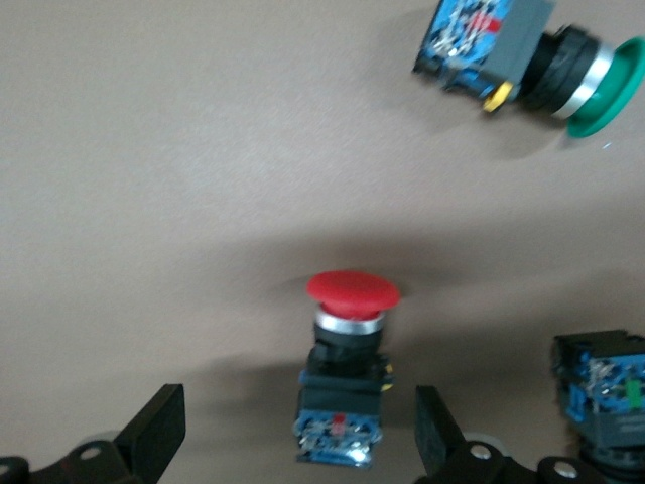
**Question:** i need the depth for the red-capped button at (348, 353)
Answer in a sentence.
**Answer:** The camera is separated from the red-capped button at (348, 353) by 6.2 in.

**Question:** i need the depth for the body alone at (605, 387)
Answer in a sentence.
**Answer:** The camera is separated from the body alone at (605, 387) by 6.1 in.

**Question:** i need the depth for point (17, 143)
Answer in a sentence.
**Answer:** The camera is separated from point (17, 143) by 7.0 in.

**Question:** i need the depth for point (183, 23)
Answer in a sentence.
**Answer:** The camera is separated from point (183, 23) by 6.7 in.

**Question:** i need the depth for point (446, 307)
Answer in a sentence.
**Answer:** The camera is separated from point (446, 307) by 7.1 in.

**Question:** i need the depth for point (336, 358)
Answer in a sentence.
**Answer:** The camera is separated from point (336, 358) by 6.3 in.

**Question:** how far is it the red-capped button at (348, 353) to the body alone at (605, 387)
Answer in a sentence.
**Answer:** In the real scene, the red-capped button at (348, 353) and the body alone at (605, 387) are separated by 4.1 in, point to point.

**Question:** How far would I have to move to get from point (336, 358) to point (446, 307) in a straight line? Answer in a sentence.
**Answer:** The segment joining point (336, 358) and point (446, 307) has a length of 2.3 in.

